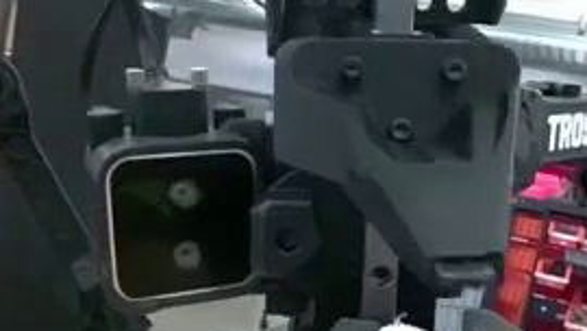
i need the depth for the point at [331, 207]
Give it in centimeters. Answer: 19.5 cm
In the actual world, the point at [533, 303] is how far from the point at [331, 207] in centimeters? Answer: 224.6 cm
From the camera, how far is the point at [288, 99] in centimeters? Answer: 16.7 cm
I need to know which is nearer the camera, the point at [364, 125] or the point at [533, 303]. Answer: the point at [364, 125]
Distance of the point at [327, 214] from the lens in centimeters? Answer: 19.6 cm
